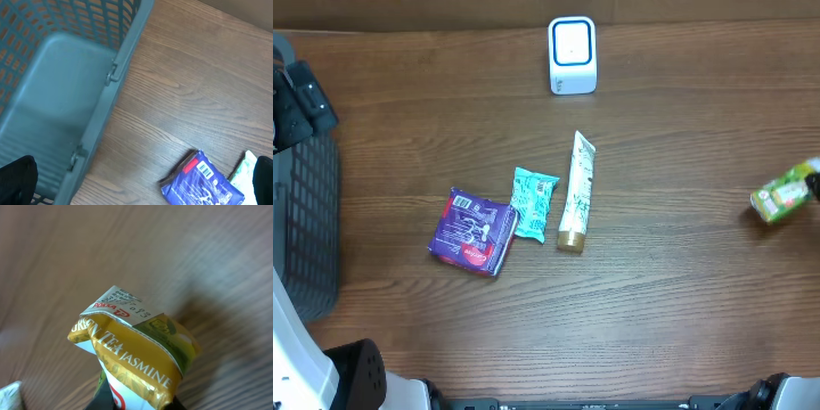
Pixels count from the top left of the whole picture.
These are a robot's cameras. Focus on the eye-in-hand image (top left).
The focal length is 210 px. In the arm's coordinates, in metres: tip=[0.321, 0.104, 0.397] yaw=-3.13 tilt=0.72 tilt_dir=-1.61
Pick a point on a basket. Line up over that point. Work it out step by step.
Basket: pixel (127, 49)
Spot straight below the gripper: (134, 153)
Offset right in the picture ≈ -0.012 m
Offset up in the picture ≈ 0.122 m
Picture right, in the arm's axes = (cos(yaw), sin(yaw)) = (cos(-3.13), sin(-3.13)) = (-1.000, -0.012)
Picture up, in the arm's axes = (-sin(yaw), cos(yaw)) = (0.012, -1.000)
Move = offset right × picture right + offset up × picture up = -0.012 × (-1.000, -0.012) + 0.122 × (0.012, -1.000) = (0.013, -0.122) m
Goal = tip + move = (0.321, 0.104) + (0.013, -0.122) = (0.334, -0.018) m
Length of the move = √(0.013² + (-0.122)²) = 0.123 m
Lined up before moving (within 0.02 m)? 0.123 ≥ 0.02, so no
